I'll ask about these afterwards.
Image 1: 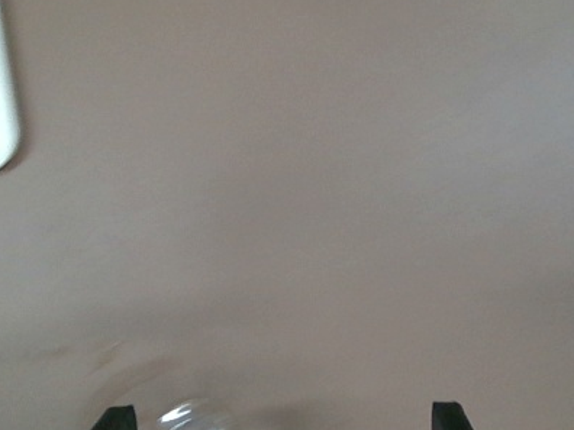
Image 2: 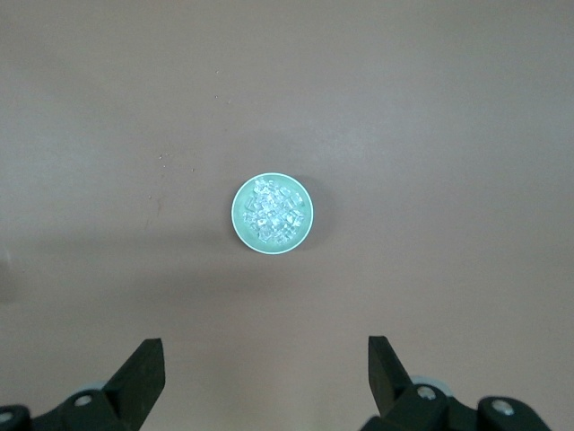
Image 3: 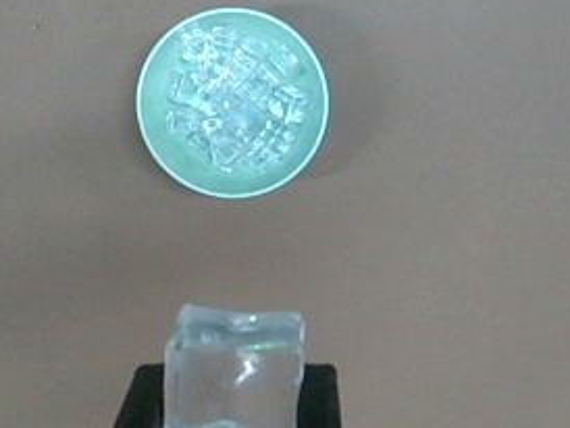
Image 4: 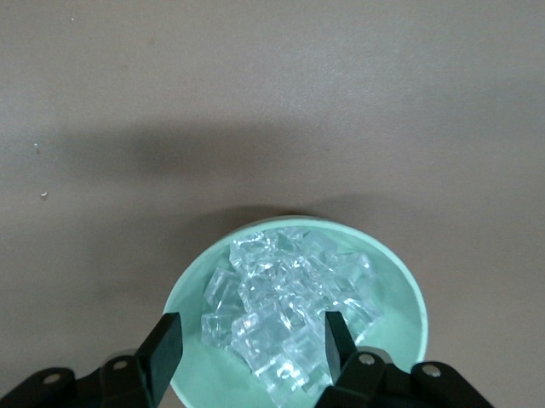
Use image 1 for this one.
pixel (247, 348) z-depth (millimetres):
487
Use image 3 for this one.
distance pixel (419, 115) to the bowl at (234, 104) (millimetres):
143
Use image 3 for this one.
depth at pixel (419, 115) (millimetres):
616
